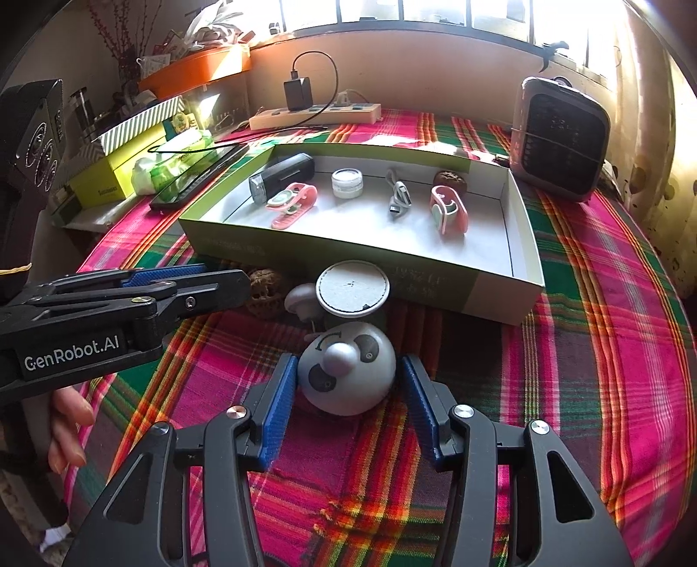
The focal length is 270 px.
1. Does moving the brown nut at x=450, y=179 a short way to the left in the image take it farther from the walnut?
no
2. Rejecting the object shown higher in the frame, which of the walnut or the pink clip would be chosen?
the walnut
